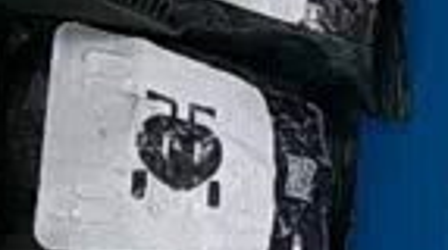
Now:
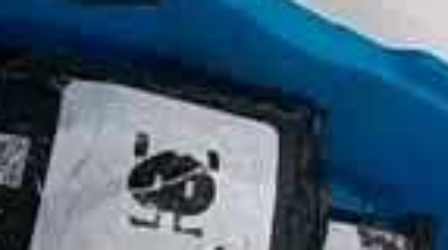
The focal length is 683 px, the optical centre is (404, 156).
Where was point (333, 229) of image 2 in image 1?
out of view
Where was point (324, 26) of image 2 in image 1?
out of view
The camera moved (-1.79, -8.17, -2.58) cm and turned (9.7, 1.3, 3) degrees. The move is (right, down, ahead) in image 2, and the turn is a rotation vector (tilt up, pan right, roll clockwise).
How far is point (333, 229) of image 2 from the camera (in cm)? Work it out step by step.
Same point in image 1: out of view, so can't triangulate
Estimated depth ≈ 25.2 cm
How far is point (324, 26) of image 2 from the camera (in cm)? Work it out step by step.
Same point in image 1: out of view, so can't triangulate
Estimated depth ≈ 23.0 cm
